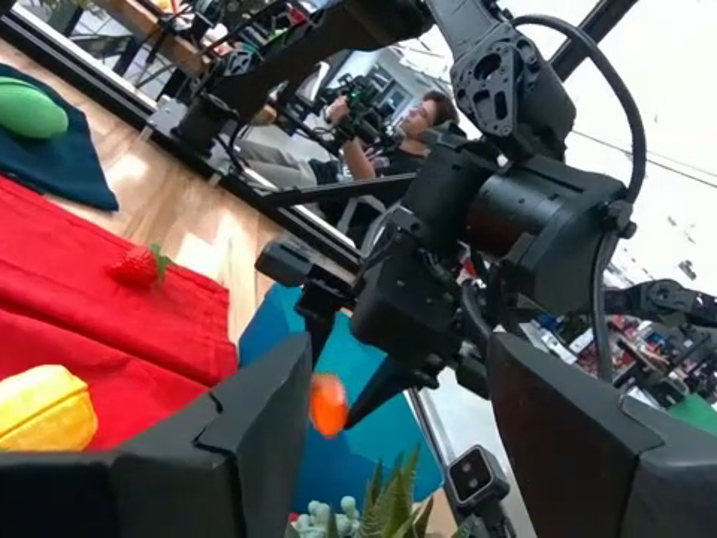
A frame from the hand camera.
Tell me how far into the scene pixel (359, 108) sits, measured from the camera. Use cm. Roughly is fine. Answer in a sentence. From where the picture was taken, pixel (359, 108) is about 202 centimeters away.
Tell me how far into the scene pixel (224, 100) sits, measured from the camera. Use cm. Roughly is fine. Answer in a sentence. From where the picture was taken, pixel (224, 100) is about 67 centimeters away.
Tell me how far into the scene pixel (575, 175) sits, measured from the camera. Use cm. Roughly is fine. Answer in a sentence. From where the picture was taken, pixel (575, 175) is about 27 centimeters away.
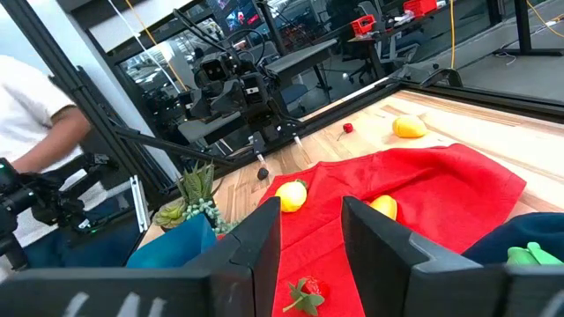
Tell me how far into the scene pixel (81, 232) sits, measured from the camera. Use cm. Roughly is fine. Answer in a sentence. From where the picture was taken, pixel (81, 232) is about 78 centimeters away.
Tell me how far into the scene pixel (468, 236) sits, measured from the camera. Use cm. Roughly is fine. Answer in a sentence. From where the picture was taken, pixel (468, 236) is about 28 centimeters away.
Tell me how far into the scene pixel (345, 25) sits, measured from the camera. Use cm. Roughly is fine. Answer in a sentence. From where the picture was taken, pixel (345, 25) is about 347 centimeters away.
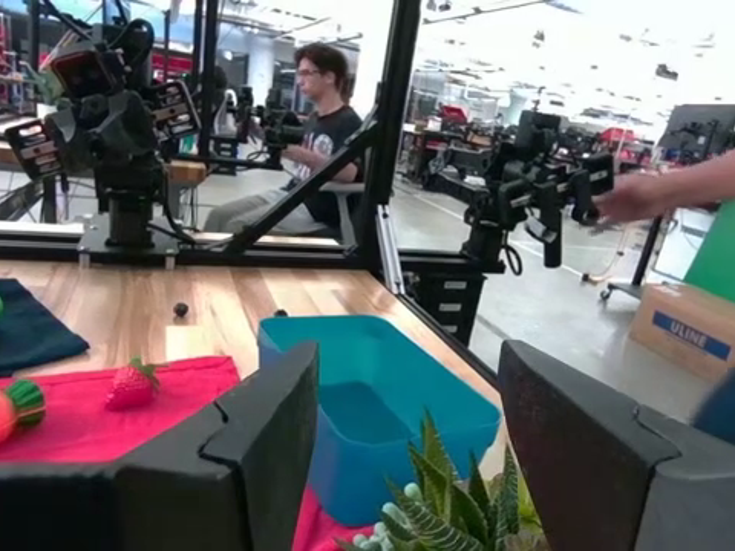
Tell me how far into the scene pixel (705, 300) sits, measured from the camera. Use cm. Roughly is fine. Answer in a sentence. From where the picture was taken, pixel (705, 300) is about 297 centimeters away.
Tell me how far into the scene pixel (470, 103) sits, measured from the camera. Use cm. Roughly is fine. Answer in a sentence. From where the picture was taken, pixel (470, 103) is about 448 centimeters away.
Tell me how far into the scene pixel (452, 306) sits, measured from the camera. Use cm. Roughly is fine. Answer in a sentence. From where the picture was taken, pixel (452, 306) is about 92 centimeters away.
